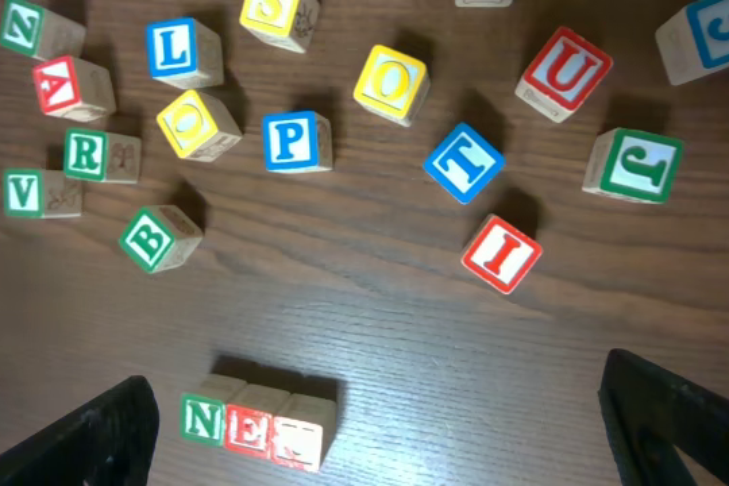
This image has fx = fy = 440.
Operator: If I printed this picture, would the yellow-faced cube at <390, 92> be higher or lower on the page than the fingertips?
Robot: Higher
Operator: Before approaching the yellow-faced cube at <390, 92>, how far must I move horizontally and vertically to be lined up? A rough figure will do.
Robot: Right: 12 mm, then up: 47 mm
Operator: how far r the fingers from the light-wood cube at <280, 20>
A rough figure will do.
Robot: 207 mm
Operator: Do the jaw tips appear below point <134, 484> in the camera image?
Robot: No
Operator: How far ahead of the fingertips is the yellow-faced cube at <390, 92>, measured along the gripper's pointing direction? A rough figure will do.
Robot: 161 mm
